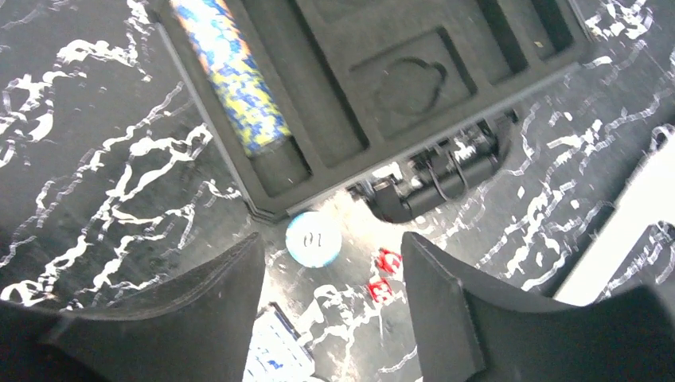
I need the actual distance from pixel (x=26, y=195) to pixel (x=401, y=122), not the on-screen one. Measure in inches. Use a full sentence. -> The 3D distance between pixel (x=26, y=195) and pixel (x=401, y=122) comes to 13.3 in.
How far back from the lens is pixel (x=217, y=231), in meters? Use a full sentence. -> The camera sees pixel (x=217, y=231) at a depth of 0.317 m.
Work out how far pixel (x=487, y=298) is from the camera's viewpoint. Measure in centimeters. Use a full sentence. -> Along the camera's viewing axis, pixel (x=487, y=298) is 7.3 cm out.
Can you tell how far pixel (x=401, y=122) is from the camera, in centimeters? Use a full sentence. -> The z-distance from the camera to pixel (x=401, y=122) is 29.3 cm.
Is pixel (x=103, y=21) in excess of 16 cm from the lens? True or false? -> true
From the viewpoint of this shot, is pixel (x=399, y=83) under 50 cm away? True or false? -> true
